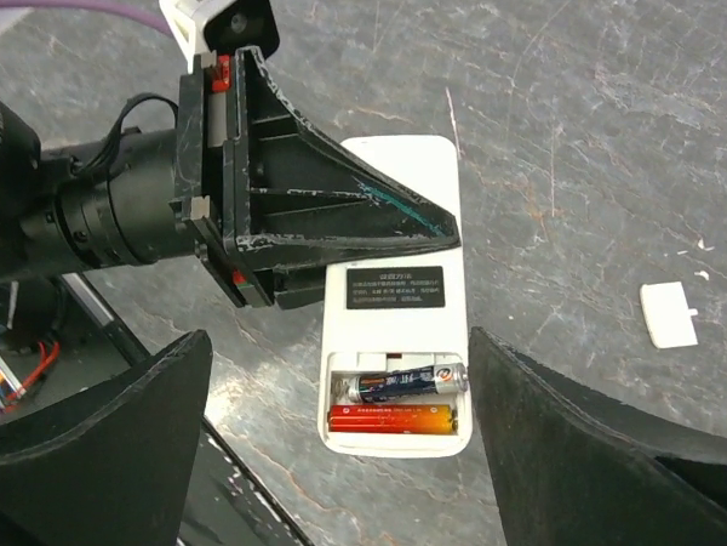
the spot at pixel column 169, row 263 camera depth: 41.7 cm
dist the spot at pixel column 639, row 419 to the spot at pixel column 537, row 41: 46.7 cm
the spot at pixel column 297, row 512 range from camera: 36.5 cm
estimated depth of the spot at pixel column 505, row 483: 11.5 cm
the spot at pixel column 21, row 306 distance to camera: 34.9 cm
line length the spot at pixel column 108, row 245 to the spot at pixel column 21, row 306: 18.9 cm
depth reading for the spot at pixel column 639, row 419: 8.5 cm
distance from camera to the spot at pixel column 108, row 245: 21.6 cm
